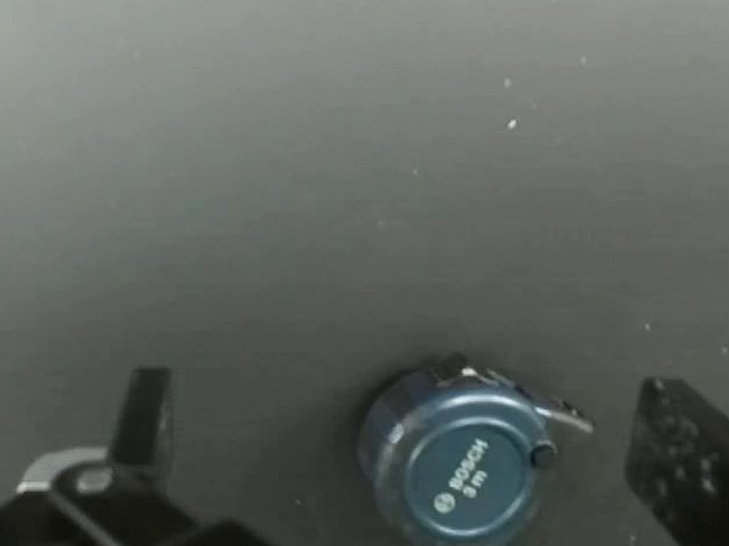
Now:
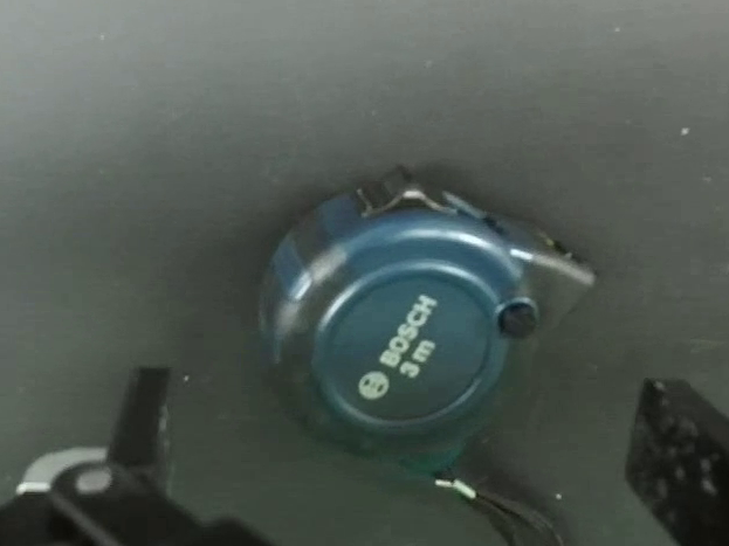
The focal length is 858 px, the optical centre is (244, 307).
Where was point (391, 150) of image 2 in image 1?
[447, 340]
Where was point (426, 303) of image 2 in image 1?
[480, 445]
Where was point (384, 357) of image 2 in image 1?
[452, 482]
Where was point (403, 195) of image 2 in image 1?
[462, 373]
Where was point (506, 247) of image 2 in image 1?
[532, 407]
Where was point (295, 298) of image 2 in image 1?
[392, 442]
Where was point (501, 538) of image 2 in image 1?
out of view
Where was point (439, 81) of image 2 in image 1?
[478, 295]
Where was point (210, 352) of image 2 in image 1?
[318, 483]
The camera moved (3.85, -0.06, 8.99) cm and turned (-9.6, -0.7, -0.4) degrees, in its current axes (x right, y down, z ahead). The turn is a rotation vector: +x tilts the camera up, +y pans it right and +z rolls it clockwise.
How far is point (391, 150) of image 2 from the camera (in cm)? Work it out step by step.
Match in image 1: (447, 340)
Lens distortion: small
With the camera's turn undone = (447, 340) rotated by (9.6, 0.7, 0.4) degrees = (460, 197)
Disparity in x = 460 − 391 = 69 px
Pixels from centre = 460 − 244 = 216 px
Depth = (focal length × move right − pixels from centre × move ahead) ÷ disparity = (858 × 3.85 − 216 × 8.99) ÷ 69 = (3303.3 − 1941.84) ÷ 69 = 1361.46 ÷ 69 = 19.7 cm
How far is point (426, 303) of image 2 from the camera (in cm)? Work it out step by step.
Match in image 1: (480, 445)
Lens distortion: small
With the camera's turn undone = (480, 445) rotated by (9.6, 0.7, 0.4) degrees = (488, 302)
Disparity in x = 488 − 426 = 62 px
Pixels from centre = 488 − 244 = 244 px
Depth = (focal length × move right − pixels from centre × move ahead) ÷ disparity = (858 × 3.85 − 244 × 8.99) ÷ 62 = (3303.3 − 2193.56) ÷ 62 = 1109.74 ÷ 62 = 17.9 cm
